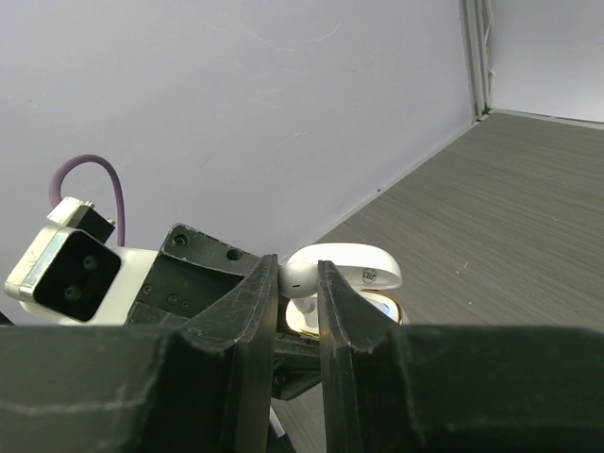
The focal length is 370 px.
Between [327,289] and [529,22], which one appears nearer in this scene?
[327,289]

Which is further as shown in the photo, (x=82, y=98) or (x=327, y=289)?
(x=82, y=98)

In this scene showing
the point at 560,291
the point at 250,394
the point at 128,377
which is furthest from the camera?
the point at 560,291

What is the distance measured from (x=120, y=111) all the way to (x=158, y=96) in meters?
0.057

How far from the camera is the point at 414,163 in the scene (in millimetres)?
801

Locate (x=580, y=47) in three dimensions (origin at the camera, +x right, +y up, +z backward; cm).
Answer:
(46.5, 29.9, -61.4)

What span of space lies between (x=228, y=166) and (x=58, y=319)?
0.465 meters

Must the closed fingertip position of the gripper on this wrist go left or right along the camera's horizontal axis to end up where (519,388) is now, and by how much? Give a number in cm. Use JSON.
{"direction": "right", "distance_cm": 2.1}

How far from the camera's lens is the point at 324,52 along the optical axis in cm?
62.9

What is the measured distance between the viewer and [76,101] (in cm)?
49.8

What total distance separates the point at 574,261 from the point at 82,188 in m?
0.685

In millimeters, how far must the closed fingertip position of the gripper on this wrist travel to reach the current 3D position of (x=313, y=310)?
43

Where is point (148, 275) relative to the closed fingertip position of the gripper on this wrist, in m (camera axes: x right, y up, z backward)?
(-0.085, -0.010, -0.060)

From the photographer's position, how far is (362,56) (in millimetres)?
664

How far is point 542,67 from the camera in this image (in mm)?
689

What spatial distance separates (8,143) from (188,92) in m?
0.247

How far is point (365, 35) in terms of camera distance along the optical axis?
0.651m

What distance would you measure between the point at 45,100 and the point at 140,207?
0.192m

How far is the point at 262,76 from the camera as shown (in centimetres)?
59.9

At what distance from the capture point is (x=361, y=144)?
74.1 cm

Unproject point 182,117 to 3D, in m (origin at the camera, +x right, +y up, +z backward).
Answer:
(-0.187, 0.168, -0.569)

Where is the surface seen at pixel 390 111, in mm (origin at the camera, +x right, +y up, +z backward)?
(174, 229, -740)

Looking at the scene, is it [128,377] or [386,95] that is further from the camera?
[386,95]

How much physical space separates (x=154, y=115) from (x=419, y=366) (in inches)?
23.40

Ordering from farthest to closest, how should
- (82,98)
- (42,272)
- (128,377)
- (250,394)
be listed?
(82,98), (42,272), (250,394), (128,377)

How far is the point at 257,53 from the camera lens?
0.581 meters

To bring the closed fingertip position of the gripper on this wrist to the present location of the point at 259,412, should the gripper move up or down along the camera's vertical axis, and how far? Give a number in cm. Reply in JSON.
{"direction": "down", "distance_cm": 2.1}
